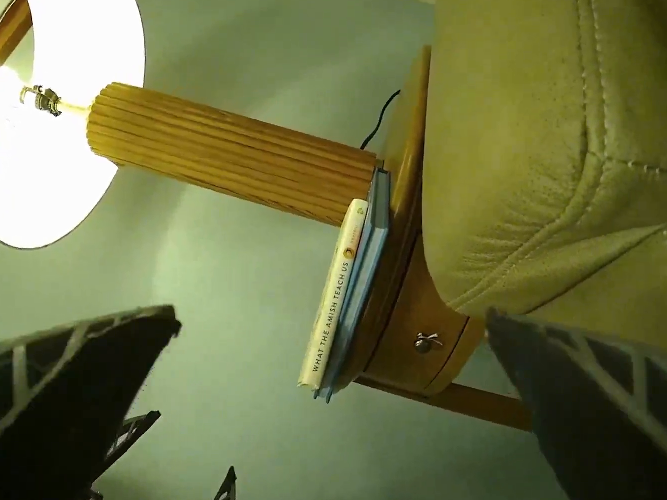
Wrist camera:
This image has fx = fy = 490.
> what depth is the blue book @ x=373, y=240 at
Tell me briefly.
Looks like 16.7 inches.
